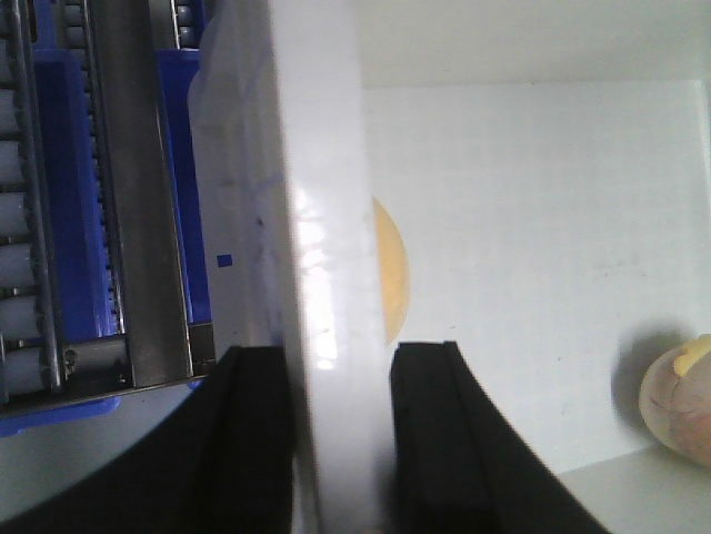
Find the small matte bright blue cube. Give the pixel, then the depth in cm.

I don't see the small matte bright blue cube anywhere in the frame.

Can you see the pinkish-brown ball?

yes

